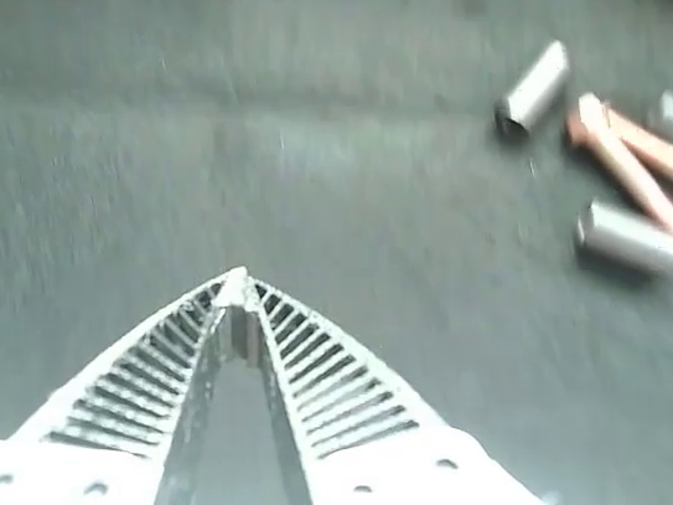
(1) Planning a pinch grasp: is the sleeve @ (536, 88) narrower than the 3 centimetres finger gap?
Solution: Yes.
